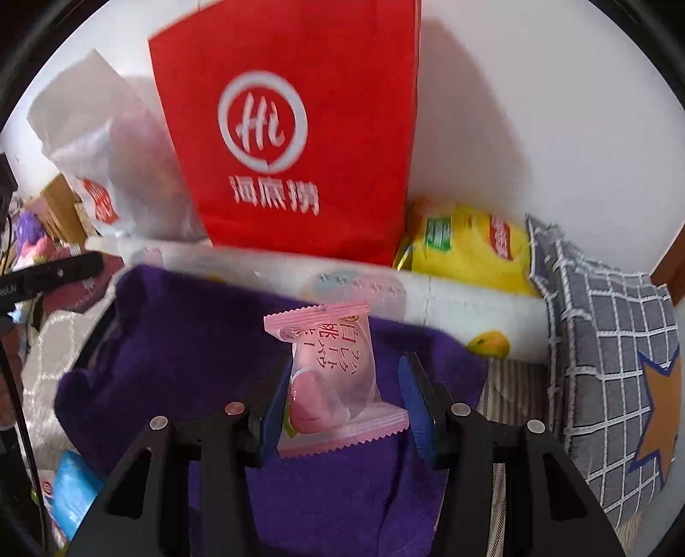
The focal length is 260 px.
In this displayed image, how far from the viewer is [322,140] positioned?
16.0cm

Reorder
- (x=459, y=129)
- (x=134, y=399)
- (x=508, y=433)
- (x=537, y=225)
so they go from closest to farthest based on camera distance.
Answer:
(x=508, y=433), (x=134, y=399), (x=459, y=129), (x=537, y=225)

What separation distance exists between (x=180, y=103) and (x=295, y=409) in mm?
251

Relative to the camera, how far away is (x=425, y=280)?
20.4cm

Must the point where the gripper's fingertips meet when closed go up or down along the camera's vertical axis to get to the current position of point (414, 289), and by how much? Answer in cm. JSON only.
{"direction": "up", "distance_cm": 3.8}

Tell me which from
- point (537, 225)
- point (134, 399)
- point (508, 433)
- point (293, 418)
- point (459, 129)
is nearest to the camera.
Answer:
point (508, 433)

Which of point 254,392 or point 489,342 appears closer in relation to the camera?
point 254,392

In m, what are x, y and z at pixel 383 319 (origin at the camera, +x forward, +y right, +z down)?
(0.192, 0.026, 0.020)

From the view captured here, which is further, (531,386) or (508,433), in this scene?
(531,386)

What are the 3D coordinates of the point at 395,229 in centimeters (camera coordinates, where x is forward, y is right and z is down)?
(21.0, 3.8, -5.1)

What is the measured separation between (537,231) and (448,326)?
16.9 centimetres

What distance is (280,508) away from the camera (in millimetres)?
126

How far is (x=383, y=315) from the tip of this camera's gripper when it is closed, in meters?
0.07

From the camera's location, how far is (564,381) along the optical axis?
14.4 cm

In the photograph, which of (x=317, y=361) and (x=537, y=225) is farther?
(x=537, y=225)

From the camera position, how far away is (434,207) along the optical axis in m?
0.26

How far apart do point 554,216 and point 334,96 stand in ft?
0.94

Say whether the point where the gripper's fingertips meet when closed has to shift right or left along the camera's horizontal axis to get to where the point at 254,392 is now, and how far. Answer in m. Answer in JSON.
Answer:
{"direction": "left", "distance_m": 0.032}

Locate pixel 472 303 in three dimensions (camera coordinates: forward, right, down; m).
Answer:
(0.193, 0.098, 0.009)

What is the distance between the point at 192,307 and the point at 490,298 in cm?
26.7

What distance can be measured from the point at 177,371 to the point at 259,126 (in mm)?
213

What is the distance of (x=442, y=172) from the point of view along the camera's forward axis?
0.854 feet

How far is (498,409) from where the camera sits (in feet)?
0.58

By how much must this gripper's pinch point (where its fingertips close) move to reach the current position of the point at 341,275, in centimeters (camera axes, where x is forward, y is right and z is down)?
(7.6, -0.6, -5.0)

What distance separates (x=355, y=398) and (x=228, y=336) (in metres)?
0.15

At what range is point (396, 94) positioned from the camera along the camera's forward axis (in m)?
0.12

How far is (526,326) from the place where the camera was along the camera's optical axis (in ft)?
0.60
